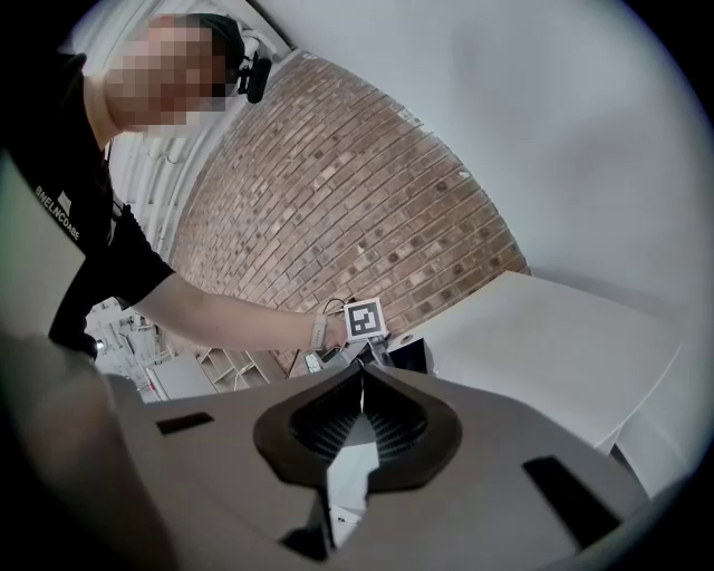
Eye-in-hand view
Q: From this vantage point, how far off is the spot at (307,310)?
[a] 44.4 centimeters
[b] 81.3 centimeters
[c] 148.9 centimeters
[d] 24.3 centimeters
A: [b]
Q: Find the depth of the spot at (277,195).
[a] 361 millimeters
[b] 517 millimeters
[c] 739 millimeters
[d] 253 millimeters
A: [c]
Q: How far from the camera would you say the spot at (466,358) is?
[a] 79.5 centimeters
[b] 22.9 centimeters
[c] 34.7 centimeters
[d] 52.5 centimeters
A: [c]
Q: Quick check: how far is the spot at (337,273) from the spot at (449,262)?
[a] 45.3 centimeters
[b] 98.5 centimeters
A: [a]
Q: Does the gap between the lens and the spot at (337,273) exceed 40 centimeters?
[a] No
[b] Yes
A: [b]
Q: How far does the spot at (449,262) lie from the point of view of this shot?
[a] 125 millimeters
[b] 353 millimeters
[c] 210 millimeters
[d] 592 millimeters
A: [d]
